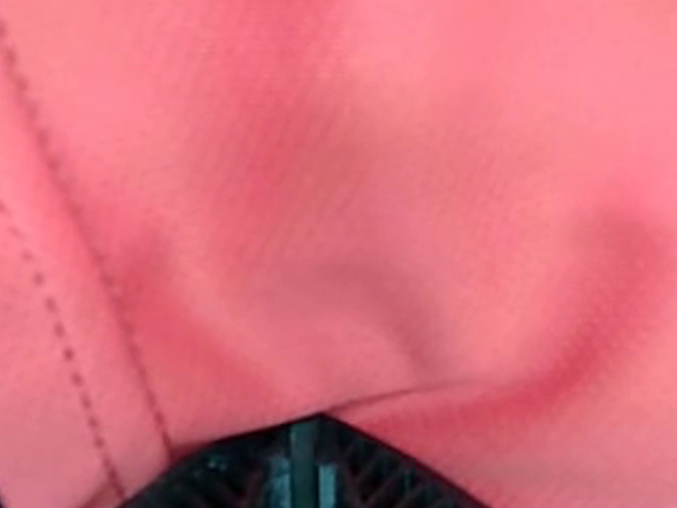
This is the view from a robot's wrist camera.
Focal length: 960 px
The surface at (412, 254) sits 10.8 centimetres from the camera.
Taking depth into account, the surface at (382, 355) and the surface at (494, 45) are 3.8 centimetres apart.
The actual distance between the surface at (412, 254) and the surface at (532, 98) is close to 2.2 centimetres.
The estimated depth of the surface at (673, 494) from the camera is 11.9 centimetres.
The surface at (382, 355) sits 11.4 centimetres from the camera.
